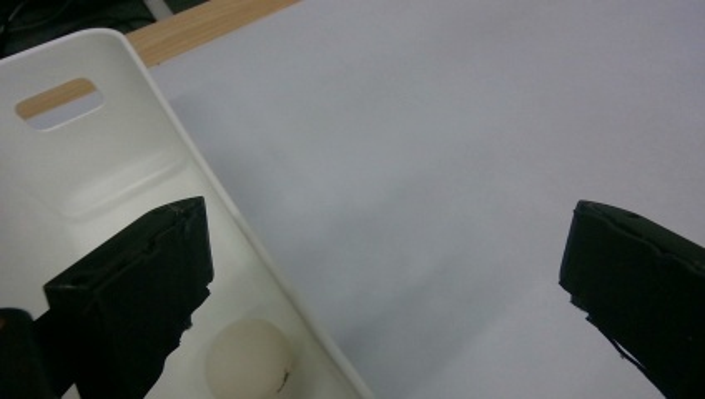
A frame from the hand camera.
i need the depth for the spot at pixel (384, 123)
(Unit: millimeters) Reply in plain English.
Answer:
The spot at pixel (384, 123) is at a depth of 274 millimeters.
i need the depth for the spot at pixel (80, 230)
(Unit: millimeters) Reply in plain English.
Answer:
The spot at pixel (80, 230) is at a depth of 230 millimeters.
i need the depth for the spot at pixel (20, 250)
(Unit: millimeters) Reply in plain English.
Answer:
The spot at pixel (20, 250) is at a depth of 181 millimeters.
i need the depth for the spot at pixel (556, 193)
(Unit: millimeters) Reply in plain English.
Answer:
The spot at pixel (556, 193) is at a depth of 241 millimeters.
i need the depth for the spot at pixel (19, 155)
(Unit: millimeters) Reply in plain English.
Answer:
The spot at pixel (19, 155) is at a depth of 204 millimeters.
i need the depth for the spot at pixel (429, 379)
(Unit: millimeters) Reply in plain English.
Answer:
The spot at pixel (429, 379) is at a depth of 184 millimeters.
